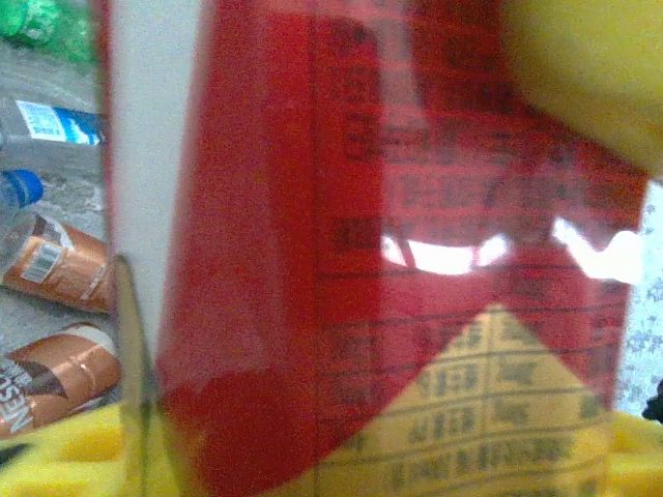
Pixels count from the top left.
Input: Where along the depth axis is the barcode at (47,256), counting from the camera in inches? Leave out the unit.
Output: 11.5
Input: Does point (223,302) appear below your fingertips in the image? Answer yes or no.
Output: no
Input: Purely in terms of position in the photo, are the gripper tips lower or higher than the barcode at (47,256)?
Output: lower
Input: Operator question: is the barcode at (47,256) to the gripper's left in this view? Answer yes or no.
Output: yes
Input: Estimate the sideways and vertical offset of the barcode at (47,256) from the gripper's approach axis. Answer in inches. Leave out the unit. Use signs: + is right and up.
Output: (-8.4, -2.3)
